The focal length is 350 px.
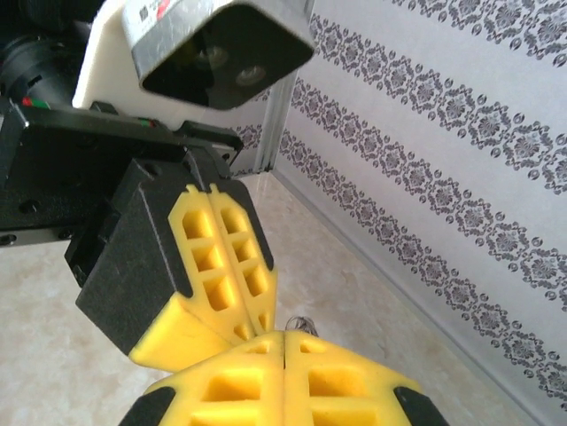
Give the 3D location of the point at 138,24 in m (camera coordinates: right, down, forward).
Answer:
(-0.042, -0.056, 0.101)

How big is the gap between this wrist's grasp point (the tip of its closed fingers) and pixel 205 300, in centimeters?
2.8

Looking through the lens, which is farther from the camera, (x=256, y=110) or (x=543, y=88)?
(x=256, y=110)

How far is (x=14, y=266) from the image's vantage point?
21.44 inches

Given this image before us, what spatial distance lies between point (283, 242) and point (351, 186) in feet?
0.65

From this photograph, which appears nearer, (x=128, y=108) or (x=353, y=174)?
(x=128, y=108)

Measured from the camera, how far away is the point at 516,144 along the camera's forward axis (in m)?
0.50

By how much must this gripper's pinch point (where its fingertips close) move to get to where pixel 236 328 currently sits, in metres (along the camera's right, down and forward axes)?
(-0.016, 0.000, 0.018)

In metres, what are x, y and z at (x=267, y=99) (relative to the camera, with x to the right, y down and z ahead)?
(-0.039, -0.287, 0.857)

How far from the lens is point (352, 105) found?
0.71 metres

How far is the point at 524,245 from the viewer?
0.52m

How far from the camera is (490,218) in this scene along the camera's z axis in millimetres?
554

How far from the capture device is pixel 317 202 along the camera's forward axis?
862 mm

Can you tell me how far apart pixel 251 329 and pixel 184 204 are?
4.6 centimetres

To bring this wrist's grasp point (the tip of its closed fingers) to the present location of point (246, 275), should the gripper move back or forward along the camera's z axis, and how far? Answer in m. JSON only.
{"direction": "forward", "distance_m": 0.035}

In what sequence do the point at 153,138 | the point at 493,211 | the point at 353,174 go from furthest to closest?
the point at 353,174 → the point at 493,211 → the point at 153,138

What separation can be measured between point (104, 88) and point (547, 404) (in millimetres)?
724

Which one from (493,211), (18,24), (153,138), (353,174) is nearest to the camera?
(153,138)

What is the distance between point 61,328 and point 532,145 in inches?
28.17

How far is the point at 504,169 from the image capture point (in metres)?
0.52

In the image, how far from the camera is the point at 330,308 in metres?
0.62

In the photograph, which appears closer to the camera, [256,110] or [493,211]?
[493,211]

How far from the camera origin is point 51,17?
0.14 metres

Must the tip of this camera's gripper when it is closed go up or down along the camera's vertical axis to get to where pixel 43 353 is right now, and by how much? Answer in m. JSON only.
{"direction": "down", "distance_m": 0.146}

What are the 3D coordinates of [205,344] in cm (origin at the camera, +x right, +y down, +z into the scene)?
(-2.4, 3.9, 10.5)

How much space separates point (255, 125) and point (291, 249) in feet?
1.17

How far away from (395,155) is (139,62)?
0.62m
